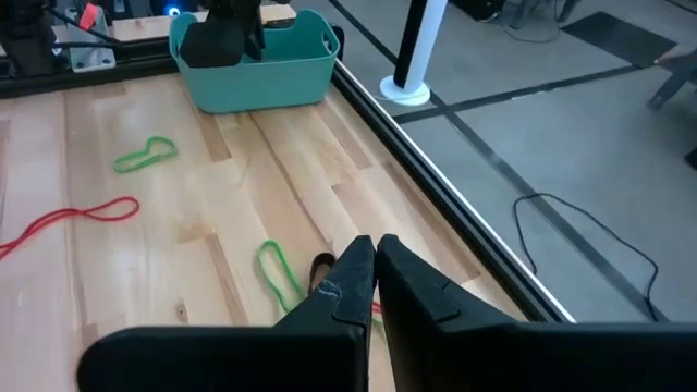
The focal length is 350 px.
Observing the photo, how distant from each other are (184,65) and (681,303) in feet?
5.79

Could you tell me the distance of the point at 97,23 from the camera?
0.48 metres

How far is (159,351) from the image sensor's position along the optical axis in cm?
3.4

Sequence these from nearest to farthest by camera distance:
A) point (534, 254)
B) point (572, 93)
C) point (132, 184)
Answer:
1. point (132, 184)
2. point (534, 254)
3. point (572, 93)

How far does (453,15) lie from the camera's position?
2.75 metres

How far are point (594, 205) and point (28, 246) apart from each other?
1.89 m

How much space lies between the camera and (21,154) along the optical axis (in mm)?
382

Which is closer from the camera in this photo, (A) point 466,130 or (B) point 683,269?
(B) point 683,269

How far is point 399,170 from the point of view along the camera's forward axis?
0.43m

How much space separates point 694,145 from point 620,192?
0.77 meters

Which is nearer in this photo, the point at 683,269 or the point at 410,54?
the point at 683,269

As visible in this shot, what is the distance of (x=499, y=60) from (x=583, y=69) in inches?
23.81

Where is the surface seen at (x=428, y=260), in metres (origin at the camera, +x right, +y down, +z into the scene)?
(0.082, 0.066, 0.352)

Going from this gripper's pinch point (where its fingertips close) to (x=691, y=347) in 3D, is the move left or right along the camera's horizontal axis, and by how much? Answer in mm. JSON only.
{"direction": "right", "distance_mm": 24}

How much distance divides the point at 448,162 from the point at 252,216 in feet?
4.66

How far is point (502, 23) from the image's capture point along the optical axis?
2.77 metres

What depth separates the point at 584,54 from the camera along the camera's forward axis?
8.416 feet

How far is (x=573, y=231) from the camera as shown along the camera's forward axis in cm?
146.3

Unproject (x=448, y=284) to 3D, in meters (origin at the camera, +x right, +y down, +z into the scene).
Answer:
(0.021, 0.019, 0.074)

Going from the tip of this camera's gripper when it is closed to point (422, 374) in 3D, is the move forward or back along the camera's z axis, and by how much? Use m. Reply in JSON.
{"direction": "back", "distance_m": 0.043}

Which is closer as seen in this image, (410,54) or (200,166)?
(200,166)

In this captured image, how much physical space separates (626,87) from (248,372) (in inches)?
118.99

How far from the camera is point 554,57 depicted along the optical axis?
249.0 cm

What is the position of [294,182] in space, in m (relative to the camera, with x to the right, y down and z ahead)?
(-0.058, -0.014, 0.399)

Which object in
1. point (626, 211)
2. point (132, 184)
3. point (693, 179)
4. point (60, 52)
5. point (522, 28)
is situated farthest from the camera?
point (522, 28)

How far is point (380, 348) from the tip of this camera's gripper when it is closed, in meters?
0.21

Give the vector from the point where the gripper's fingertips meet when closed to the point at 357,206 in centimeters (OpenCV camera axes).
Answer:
(0.2, -0.6, 27.7)
